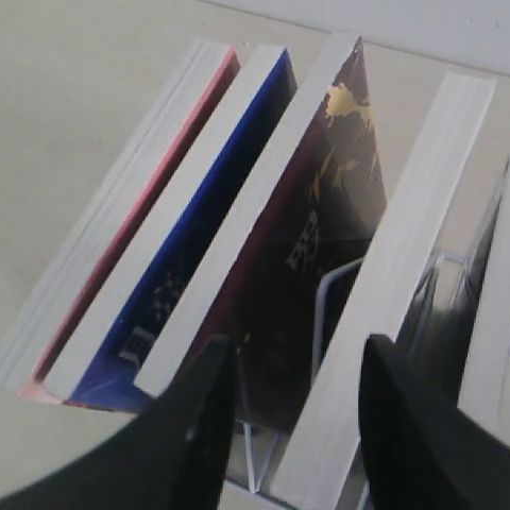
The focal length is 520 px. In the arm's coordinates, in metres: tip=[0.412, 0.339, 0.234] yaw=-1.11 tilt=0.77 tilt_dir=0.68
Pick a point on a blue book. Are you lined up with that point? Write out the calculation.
Blue book: pixel (193, 223)
Where the gripper would land, going straight down: (316, 385)
Offset right in the image: about -0.045 m
Offset up in the image: about 0.057 m
Image right, in the arm's axes = (cos(yaw), sin(yaw)) = (cos(-1.11), sin(-1.11)) = (0.445, -0.896)
Image up, in the arm's axes = (-sin(yaw), cos(yaw)) = (0.896, 0.445)
Move = offset right * image right + offset up * image up = -0.045 * (0.445, -0.896) + 0.057 * (0.896, 0.445) = (0.031, 0.066) m
New position = tip + move = (0.412, 0.339) + (0.031, 0.066) = (0.443, 0.405) m
Length of the move = sqrt(0.031^2 + 0.066^2) = 0.073 m
Lined up (within 0.02 m)? 0.073 >= 0.02, so no
